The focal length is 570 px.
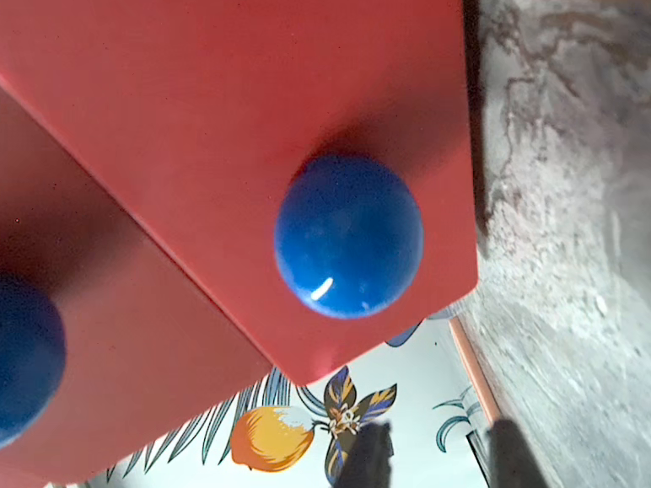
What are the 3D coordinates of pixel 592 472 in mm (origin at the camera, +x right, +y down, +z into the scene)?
(85, 67, 180)

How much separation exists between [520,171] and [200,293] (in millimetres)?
81

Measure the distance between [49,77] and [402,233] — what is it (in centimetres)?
6.2

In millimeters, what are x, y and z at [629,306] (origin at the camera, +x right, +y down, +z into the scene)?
(54, 11, 96)

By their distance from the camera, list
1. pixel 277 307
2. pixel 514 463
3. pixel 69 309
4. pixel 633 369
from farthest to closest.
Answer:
pixel 277 307
pixel 69 309
pixel 633 369
pixel 514 463

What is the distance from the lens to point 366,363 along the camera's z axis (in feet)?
2.246

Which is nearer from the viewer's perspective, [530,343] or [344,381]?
[530,343]

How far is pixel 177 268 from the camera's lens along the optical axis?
139mm

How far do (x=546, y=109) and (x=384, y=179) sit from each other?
1.36 inches

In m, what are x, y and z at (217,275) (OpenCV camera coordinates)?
(-0.024, 0.005, 0.144)

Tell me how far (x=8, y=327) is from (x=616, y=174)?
109 millimetres

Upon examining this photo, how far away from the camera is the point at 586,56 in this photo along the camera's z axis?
7.2 cm

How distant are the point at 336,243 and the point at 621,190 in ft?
0.165

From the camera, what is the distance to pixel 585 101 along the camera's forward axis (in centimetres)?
7.8

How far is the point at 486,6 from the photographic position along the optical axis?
0.314 ft

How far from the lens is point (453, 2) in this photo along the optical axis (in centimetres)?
9.5

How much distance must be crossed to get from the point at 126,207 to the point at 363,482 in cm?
6.5

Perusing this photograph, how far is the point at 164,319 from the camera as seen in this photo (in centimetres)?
15.5

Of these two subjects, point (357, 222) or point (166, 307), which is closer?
point (357, 222)

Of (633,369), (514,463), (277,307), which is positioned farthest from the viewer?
(277,307)

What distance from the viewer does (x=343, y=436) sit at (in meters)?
0.693

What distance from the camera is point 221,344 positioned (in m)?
0.171
